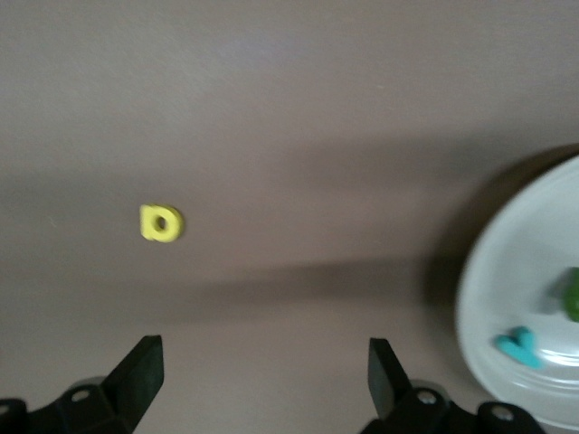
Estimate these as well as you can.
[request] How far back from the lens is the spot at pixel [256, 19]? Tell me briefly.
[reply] Depth: 20.2 centimeters.
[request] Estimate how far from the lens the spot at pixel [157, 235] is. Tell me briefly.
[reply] Approximately 23.9 centimeters.
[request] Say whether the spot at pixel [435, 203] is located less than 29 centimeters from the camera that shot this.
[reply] Yes
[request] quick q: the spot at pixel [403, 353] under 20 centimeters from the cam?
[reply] No
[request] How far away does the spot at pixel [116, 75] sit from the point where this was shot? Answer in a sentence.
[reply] The camera is 21.7 centimeters from the spot at pixel [116, 75].
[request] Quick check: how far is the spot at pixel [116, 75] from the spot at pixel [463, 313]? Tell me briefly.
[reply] Approximately 26.5 centimeters.
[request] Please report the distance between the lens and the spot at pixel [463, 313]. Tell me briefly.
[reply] 22.1 centimeters or so.
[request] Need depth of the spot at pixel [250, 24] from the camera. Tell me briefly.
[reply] 20.3 centimeters from the camera.
